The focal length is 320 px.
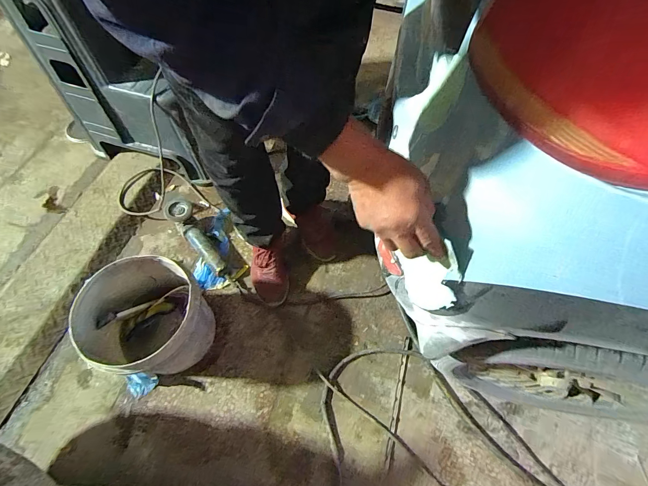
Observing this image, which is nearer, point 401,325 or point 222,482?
point 222,482

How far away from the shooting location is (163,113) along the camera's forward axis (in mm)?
964

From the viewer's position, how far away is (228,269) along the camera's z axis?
101.6cm

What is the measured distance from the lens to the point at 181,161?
3.721ft

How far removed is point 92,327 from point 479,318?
0.81 metres

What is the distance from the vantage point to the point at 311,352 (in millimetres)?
917

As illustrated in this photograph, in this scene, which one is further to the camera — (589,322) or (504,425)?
(504,425)

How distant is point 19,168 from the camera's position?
1217 millimetres

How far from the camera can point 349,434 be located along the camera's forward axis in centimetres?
82.2

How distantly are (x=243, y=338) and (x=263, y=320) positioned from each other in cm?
7.4

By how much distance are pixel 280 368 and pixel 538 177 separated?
779 millimetres

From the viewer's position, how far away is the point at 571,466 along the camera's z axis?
792 mm

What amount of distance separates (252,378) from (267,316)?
0.17m

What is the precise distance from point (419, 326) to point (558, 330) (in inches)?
9.39

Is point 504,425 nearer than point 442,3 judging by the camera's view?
No

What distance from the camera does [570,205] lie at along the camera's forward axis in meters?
0.32

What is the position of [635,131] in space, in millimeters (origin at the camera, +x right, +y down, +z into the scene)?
(236, -85, 246)

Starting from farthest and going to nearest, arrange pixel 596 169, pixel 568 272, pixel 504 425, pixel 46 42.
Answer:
1. pixel 46 42
2. pixel 504 425
3. pixel 568 272
4. pixel 596 169

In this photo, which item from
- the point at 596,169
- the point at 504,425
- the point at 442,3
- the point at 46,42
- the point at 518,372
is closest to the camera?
the point at 596,169

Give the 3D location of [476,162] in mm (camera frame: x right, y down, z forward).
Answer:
(188, -99, 400)

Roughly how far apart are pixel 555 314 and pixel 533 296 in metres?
0.03

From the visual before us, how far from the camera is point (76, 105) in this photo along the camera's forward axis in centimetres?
102.9

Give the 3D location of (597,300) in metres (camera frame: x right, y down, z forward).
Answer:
(0.288, 0.061, 0.342)
